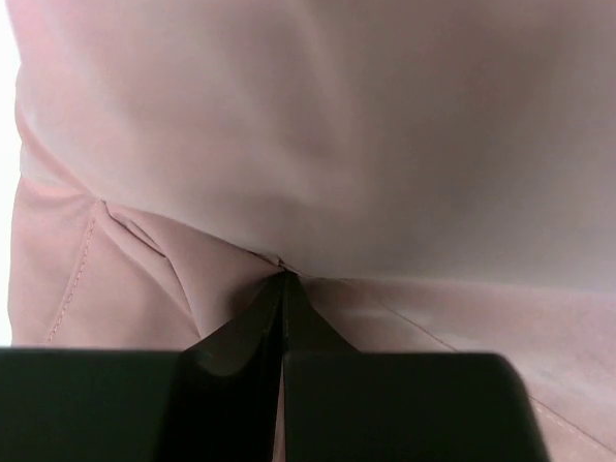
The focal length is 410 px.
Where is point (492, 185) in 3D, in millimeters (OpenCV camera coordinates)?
(47, -12, 103)

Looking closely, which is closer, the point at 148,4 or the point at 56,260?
the point at 148,4

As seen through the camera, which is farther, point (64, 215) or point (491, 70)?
point (64, 215)

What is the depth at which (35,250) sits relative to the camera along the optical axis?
0.497ft

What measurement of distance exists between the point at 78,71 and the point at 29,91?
2.0 centimetres

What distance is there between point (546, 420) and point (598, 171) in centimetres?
7.9

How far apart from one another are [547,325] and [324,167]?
0.077 m

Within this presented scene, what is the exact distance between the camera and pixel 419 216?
112mm

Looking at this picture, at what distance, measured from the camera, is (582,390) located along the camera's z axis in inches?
4.55

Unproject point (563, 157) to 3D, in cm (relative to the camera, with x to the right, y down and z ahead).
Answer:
(6.1, -1.7, 9.6)

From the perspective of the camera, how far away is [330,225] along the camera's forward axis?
12.0cm

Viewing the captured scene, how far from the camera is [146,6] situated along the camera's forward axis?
0.107 meters

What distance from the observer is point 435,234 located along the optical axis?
11.3 cm

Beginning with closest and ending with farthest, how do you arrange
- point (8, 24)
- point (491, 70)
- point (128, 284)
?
point (491, 70) → point (8, 24) → point (128, 284)

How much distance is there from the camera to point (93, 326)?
15.0 cm

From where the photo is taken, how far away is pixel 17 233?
151 millimetres

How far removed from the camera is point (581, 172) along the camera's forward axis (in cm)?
9.6

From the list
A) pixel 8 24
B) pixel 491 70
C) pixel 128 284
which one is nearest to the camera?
pixel 491 70

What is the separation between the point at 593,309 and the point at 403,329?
51mm

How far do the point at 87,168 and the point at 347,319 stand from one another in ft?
0.326

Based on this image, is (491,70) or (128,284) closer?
(491,70)

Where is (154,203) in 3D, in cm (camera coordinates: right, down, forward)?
(-5.0, -0.9, 13.1)

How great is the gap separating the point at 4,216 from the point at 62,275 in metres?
0.034
